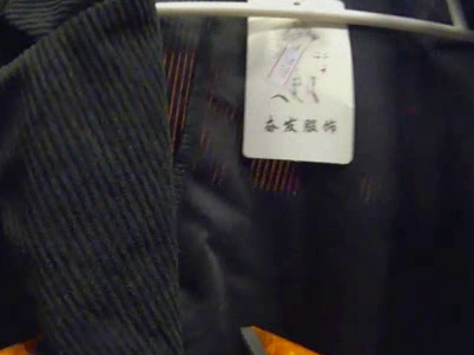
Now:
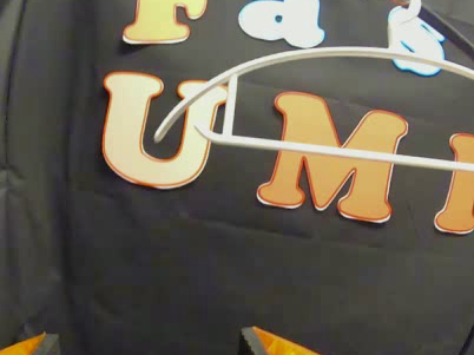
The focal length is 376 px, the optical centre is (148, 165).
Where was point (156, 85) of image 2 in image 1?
hidden
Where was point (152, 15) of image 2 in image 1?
out of view
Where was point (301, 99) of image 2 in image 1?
hidden
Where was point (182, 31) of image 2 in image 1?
hidden
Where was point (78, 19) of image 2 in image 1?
out of view
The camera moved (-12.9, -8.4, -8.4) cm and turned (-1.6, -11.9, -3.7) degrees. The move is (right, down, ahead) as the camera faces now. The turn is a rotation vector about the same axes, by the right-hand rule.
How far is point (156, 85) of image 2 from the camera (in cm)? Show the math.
In image 1: hidden, so can't triangulate
Estimated depth ~ 95.1 cm
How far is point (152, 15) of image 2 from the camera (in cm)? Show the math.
In image 1: out of view, so can't triangulate
Estimated depth ~ 96.5 cm
